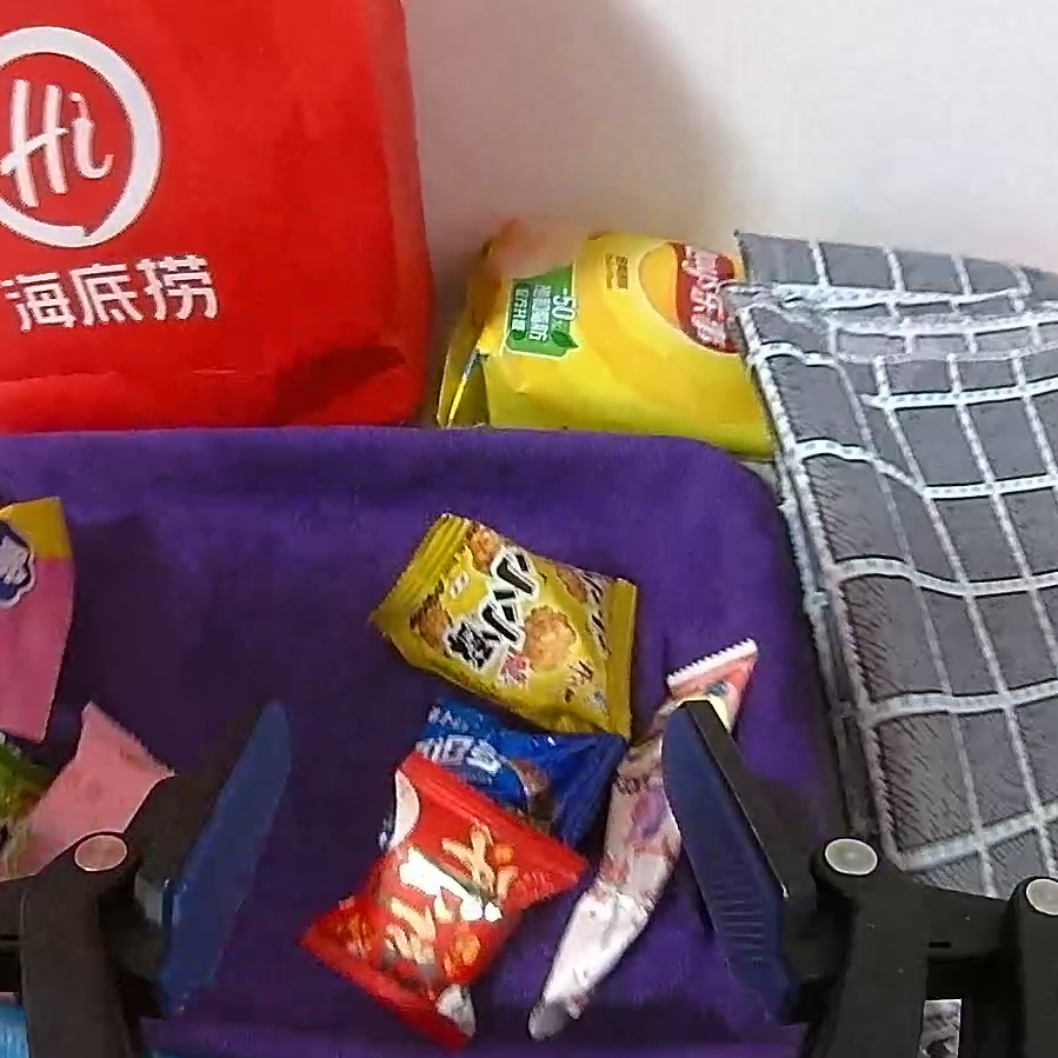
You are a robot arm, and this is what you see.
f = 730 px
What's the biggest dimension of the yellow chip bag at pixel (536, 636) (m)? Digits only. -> 0.076
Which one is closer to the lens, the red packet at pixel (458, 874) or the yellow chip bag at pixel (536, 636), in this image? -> red packet
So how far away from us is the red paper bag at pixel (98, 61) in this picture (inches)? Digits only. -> 6.3
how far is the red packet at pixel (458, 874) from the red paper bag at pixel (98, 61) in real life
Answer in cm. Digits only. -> 24.8
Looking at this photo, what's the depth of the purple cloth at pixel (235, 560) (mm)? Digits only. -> 261
